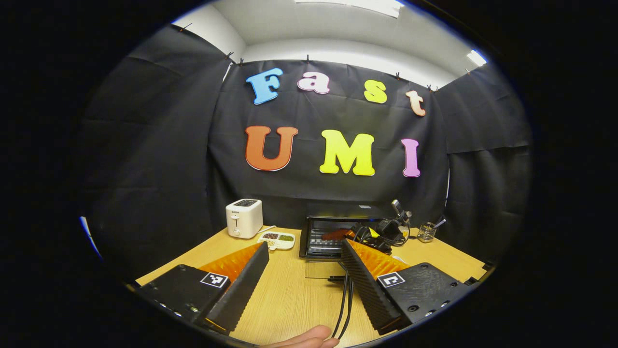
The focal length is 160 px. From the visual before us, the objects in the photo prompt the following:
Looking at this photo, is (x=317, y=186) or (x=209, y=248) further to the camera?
(x=317, y=186)

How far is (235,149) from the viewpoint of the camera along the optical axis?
2.552 ft

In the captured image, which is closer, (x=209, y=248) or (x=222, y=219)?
(x=209, y=248)

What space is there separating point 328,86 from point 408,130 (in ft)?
2.09

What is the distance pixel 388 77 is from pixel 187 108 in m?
1.43

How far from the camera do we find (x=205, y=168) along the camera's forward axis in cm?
72.2

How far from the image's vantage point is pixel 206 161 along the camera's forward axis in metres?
0.72

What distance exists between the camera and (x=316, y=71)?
0.84 metres

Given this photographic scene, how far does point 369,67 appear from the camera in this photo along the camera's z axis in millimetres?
889

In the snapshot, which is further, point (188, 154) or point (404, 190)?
point (404, 190)

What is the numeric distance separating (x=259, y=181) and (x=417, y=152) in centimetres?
101.1

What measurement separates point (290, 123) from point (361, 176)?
20.75 inches

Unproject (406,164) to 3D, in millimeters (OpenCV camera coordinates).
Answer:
(621, -87, 816)

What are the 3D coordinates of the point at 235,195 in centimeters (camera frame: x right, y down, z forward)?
(-39.6, 11.4, 78.8)

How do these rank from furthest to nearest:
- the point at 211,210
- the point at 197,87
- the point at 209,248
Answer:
1. the point at 211,210
2. the point at 197,87
3. the point at 209,248

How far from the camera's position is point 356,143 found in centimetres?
84.5

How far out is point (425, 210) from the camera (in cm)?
79.8

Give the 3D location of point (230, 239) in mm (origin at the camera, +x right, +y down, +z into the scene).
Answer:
(-314, 289, 530)

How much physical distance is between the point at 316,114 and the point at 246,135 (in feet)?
1.42

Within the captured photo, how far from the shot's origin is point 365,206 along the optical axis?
0.61 meters

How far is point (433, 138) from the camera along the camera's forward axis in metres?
0.81

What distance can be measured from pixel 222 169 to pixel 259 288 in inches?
27.67

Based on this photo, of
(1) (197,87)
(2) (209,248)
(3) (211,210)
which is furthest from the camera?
(3) (211,210)
